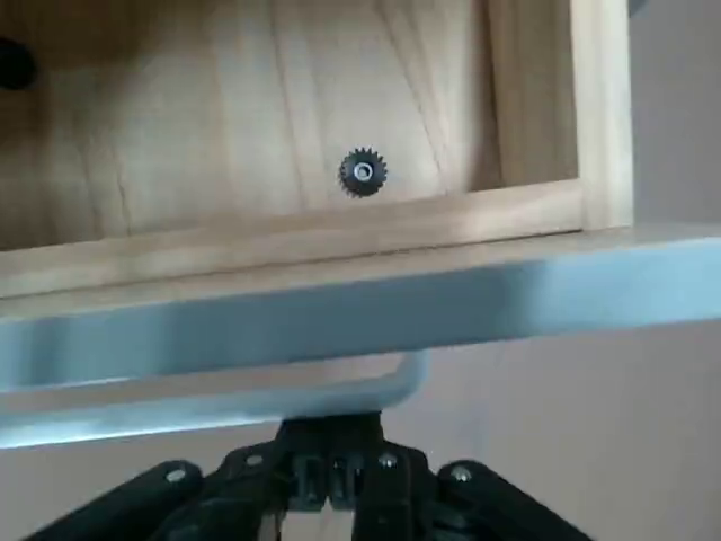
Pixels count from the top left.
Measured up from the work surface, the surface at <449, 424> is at 0.000 m.
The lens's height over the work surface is 0.391 m.
